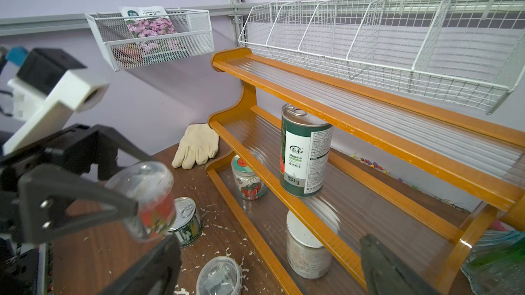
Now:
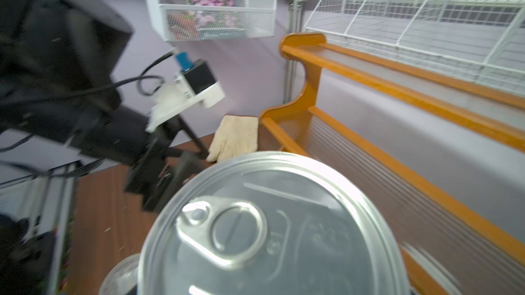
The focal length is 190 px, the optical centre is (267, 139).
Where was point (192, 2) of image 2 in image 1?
[136, 33]
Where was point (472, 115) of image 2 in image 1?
[305, 100]
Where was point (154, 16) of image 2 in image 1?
[102, 50]
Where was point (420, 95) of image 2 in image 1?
[284, 91]
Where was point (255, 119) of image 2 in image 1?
hidden
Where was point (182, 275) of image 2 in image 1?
moved
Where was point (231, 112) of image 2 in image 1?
[195, 121]
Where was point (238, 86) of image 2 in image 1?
[197, 97]
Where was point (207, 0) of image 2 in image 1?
[149, 29]
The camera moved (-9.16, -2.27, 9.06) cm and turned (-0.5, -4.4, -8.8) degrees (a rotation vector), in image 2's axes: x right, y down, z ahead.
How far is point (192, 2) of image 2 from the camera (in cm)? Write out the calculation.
Match in image 1: (136, 33)
Lens distortion: small, but non-square pixels can throw off triangulation
Estimated depth ≈ 41.6 cm
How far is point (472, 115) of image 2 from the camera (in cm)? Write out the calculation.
Match in image 1: (305, 100)
Lens distortion: small
Corrected for the turn = (305, 100) rotated by (0.5, 4.4, 8.8) degrees = (326, 105)
Parallax in x = 326 - 472 = -146 px
Pixels from centre = 326 - 267 = 59 px
Depth = (focal length * move right - pixels from centre * move ahead) / parallax = (190 * (-9.16) - 59 * 9.06) / (-146) = (-1740.4 - 534.54) / (-146) = -2274.94 / (-146) = 15.6 cm
